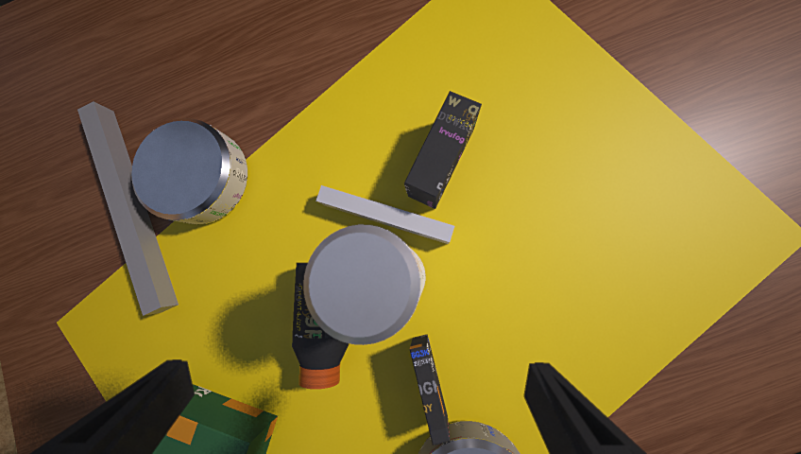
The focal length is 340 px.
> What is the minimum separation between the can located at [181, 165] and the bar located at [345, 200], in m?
0.071 m
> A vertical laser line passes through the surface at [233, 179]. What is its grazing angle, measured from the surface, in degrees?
0°
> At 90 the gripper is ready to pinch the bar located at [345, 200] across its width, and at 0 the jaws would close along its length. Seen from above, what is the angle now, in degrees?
17°
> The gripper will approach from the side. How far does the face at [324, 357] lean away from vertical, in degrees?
54°
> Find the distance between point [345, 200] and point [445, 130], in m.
0.094 m
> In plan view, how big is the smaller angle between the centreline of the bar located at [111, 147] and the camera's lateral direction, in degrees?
66°
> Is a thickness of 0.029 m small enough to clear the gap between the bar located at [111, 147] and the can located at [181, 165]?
no
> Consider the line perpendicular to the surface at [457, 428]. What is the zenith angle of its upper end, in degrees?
90°
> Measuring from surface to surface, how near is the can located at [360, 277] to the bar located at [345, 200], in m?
0.012 m
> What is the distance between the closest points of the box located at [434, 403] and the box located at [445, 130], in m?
0.101 m
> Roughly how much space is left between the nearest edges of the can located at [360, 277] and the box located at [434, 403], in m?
0.024 m
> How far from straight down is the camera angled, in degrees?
9°
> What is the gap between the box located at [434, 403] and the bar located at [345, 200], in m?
0.074 m
